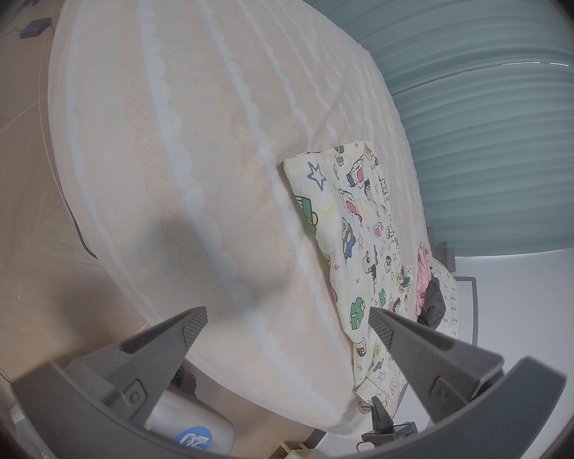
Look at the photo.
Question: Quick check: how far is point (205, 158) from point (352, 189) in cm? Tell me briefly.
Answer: Straight-line distance, point (205, 158) to point (352, 189): 20.7 cm.

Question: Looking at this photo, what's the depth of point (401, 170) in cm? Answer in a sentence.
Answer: Point (401, 170) is at a depth of 60.7 cm.

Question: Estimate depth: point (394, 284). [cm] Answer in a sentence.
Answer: The scene depth at point (394, 284) is 41.3 cm.

